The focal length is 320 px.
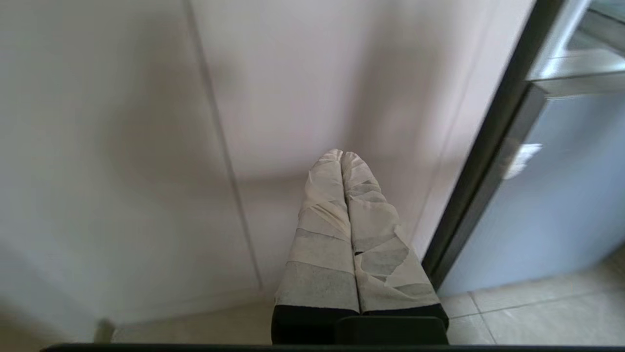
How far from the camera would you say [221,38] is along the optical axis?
0.452 m

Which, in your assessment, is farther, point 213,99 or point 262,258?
point 262,258

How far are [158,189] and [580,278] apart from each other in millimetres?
1420

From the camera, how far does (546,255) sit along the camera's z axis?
0.986m

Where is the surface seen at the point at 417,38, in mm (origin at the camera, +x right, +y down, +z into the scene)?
(169, -224, 509)

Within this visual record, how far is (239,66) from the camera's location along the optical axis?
1.596 ft

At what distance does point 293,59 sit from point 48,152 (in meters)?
0.429

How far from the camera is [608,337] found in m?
1.013

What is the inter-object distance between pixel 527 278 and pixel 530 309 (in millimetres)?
102

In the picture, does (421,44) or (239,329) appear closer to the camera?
(421,44)

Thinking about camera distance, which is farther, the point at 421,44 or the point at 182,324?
the point at 182,324

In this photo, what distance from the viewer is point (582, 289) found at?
44.05 inches

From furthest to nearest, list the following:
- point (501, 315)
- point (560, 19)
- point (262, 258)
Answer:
point (501, 315) → point (262, 258) → point (560, 19)

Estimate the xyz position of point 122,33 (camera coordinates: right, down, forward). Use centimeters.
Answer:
(-25.3, -19.3, 42.3)

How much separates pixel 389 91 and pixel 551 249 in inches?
31.17

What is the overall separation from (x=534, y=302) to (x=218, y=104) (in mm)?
1213

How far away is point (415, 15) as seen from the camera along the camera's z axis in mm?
481

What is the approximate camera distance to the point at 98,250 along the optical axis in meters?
0.710

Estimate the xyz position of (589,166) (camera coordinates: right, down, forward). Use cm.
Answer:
(60.8, -2.7, 69.4)

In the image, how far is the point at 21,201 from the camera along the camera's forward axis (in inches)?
22.74

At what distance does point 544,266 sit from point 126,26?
1279 millimetres

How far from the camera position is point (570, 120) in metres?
0.584

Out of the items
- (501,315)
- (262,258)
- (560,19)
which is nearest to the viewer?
(560,19)
